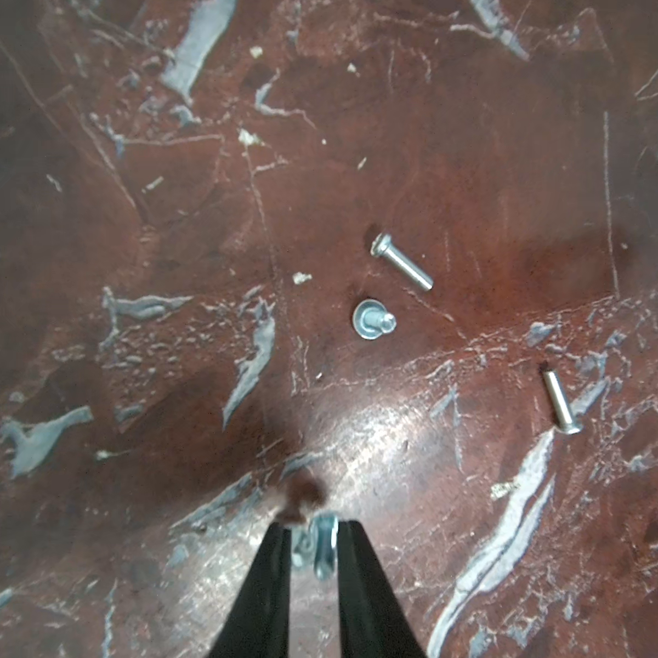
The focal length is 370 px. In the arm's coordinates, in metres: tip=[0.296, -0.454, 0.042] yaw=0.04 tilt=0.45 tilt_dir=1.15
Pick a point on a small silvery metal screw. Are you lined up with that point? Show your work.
Small silvery metal screw: pixel (323, 546)
Spot straight below the gripper: (297, 490)
Offset right in the picture ≈ 0.008 m
Offset up in the picture ≈ -0.019 m
Picture right, in the arm's axes = (cos(yaw), sin(yaw)) = (cos(0.04), sin(0.04)) = (0.999, 0.040)
Picture up, in the arm's axes = (-sin(yaw), cos(yaw)) = (-0.040, 0.999)
Move = offset right × picture right + offset up × picture up = 0.008 × (0.999, 0.040) + (-0.019) × (-0.040, 0.999) = (0.009, -0.019) m
Target = tip + move = (0.296, -0.454) + (0.009, -0.019) = (0.305, -0.473) m
Length of the move = √(0.009² + (-0.019)²) = 0.021 m
Lined up (within 0.02 m)? 0.021 ≥ 0.02, so no
